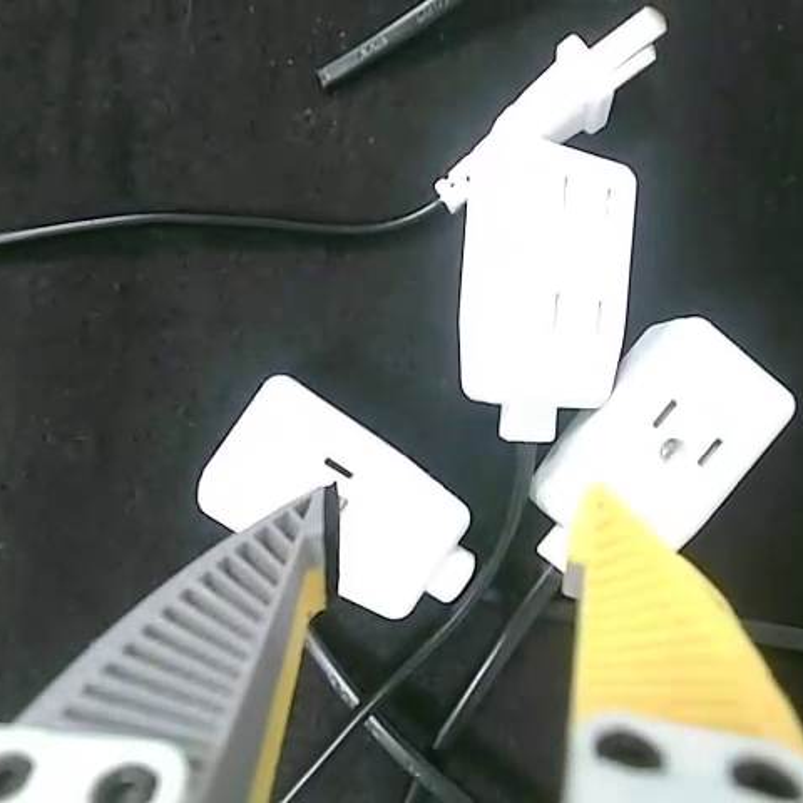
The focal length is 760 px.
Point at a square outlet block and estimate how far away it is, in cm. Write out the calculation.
Location: (683, 435)
Endpoints: (593, 413), (713, 513)
Apparent size = √((713 - 593)² + (513 - 413)²) = 156 px
Actual size ≈ 3.0 cm
Distance from the camera = focal length · actual size / apparent size = 760 · 3.0 / 156 = 14.6 cm
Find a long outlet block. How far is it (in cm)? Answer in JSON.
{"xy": [549, 293], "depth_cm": 14.2}
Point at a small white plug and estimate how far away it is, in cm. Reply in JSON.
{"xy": [574, 86], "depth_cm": 14.6}
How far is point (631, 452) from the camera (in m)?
0.15
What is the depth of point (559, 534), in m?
0.15
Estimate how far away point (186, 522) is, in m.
0.16
